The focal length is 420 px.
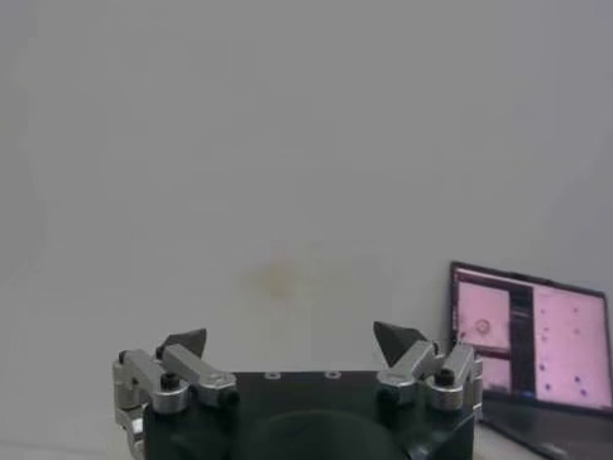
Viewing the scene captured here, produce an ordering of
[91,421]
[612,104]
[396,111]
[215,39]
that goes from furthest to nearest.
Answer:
[612,104], [396,111], [215,39], [91,421]

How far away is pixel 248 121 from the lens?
71.4 centimetres

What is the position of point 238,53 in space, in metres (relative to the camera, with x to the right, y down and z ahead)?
(-0.118, -0.303, 0.715)

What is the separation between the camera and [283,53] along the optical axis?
0.74 m

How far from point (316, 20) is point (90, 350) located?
0.68 meters

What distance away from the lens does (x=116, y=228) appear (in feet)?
2.15

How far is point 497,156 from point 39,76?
0.83 metres

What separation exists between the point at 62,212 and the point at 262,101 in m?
0.38

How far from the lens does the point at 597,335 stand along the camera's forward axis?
0.85m

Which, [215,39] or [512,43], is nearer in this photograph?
[215,39]

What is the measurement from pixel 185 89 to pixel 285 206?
0.26 meters

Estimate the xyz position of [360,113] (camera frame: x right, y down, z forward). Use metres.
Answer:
(0.097, -0.211, 0.769)

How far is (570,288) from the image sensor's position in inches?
33.84

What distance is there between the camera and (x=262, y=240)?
70.9 cm

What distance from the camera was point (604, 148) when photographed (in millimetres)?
918

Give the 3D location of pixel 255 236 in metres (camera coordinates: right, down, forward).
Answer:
(-0.087, 0.012, 0.707)

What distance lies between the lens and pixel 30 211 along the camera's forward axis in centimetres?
63.9

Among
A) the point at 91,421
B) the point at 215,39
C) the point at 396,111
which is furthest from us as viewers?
the point at 396,111

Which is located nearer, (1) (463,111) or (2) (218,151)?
(2) (218,151)

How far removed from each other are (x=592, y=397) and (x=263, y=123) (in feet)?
2.56

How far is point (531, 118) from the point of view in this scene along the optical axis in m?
0.87

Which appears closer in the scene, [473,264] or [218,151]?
[218,151]

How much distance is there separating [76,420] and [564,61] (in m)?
1.13
